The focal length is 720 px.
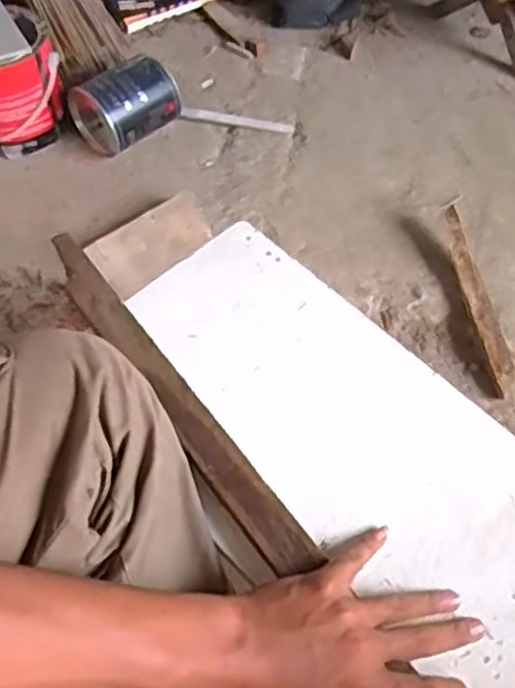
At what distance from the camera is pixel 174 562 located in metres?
0.491

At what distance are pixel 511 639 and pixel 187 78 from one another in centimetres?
99.1

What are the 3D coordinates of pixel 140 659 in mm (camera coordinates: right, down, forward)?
(-60, 164, 400)

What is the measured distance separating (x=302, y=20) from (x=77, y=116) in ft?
1.514

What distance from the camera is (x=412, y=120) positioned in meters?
1.115

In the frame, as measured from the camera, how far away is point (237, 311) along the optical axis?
63.2 centimetres

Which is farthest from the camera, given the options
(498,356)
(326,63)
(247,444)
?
(326,63)

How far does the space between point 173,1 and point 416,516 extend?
1.090 meters

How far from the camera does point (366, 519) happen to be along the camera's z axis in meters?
0.533

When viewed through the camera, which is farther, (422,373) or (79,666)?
(422,373)

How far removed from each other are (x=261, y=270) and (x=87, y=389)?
253mm

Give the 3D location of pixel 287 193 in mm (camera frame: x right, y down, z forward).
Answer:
(43, -217, 1031)

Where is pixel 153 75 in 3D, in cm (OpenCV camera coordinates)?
(-15.1, -39.1, 103.8)

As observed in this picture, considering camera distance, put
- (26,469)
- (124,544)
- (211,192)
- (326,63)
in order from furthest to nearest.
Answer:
(326,63) > (211,192) > (124,544) > (26,469)

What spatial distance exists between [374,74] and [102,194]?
1.680ft

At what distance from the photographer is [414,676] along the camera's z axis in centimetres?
44.8

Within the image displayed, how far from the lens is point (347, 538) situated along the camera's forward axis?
20.80 inches

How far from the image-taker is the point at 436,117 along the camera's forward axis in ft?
3.681

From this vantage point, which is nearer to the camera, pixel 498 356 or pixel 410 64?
pixel 498 356

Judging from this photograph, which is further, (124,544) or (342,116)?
(342,116)

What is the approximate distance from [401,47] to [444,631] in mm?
1062

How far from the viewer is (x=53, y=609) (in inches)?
14.81

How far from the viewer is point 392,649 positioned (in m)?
0.460
